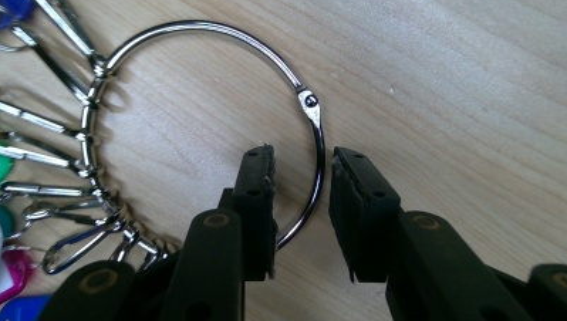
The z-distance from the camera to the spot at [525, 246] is 4.6 inches.
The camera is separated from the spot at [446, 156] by 4.3 inches.
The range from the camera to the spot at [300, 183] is 4.5 inches.
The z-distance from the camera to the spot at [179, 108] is 4.2 inches.
